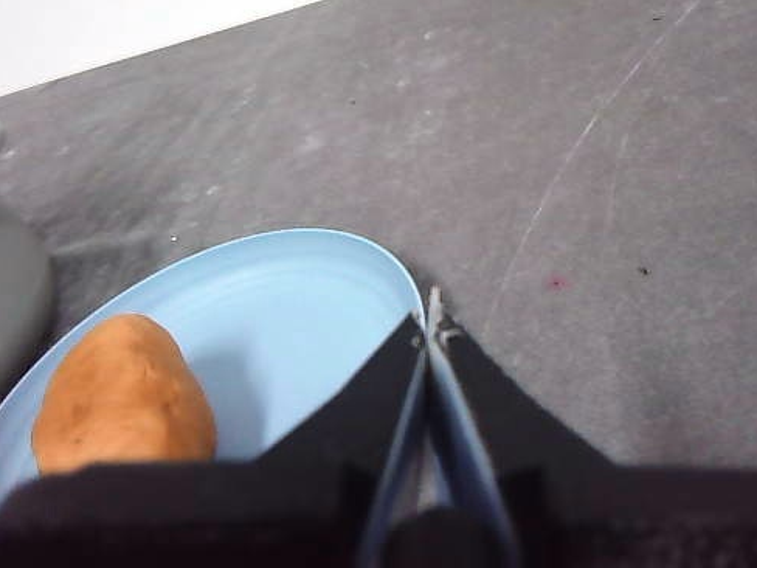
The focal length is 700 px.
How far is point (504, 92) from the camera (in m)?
0.460
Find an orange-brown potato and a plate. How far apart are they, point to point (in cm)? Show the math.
Orange-brown potato: pixel (126, 401), depth: about 24.5 cm
Plate: pixel (273, 315), depth: about 33.9 cm
Gap in the image plane: about 3.3 cm
Depth gap = 33.9 - 24.5 = 9.4 cm
Straight-line distance = sqrt(gap in the image plane^2 + depth gap^2) = sqrt(3.3^2 + 9.4^2) = 10.0 cm
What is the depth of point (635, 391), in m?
0.248
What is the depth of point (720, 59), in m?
0.404
